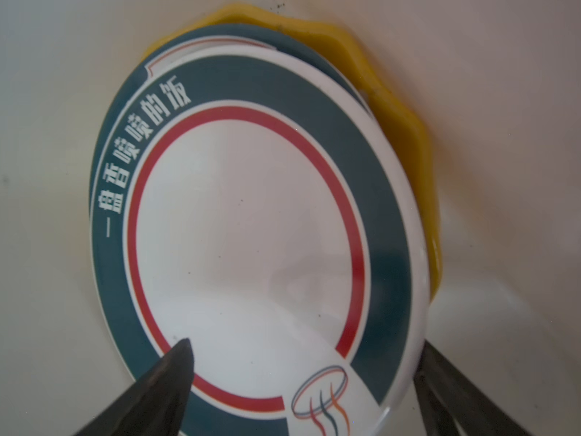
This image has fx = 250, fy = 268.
[request] how much further forward from the fingertips to the white plate located at (x=251, y=245)
Use inches.
[reply] 1.4 in.
[request] What's the horizontal offset of the white plate located at (x=251, y=245) from the tool tip in this view in inches?
[reply] Roughly 0.9 in left.
[request] Based on the wrist camera, what up or down move of the end effector aligns it with the white plate located at (x=251, y=245) in inches?
[reply] Jog 0.8 in up.
